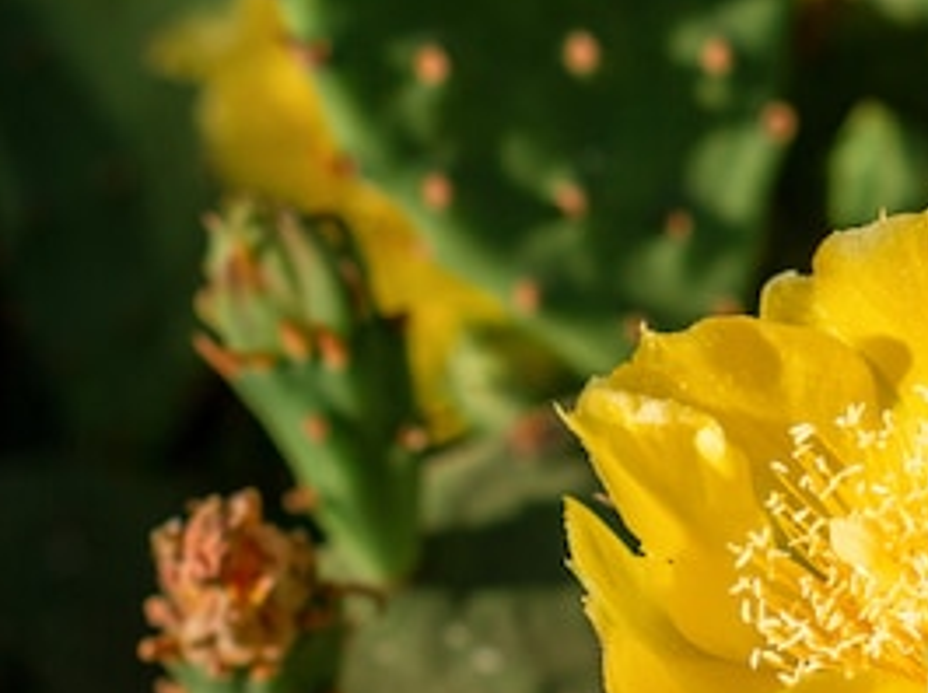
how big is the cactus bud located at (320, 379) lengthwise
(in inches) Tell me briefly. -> Around 1.9 inches, longest side.
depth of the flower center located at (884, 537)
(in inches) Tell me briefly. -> Somewhere near 17.5 inches.
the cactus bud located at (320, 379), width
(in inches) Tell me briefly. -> Close to 0.8 inches.
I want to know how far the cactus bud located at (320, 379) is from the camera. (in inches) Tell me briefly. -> I'd estimate 20.6 inches.
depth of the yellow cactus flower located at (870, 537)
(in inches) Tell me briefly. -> It's about 17.3 inches away.
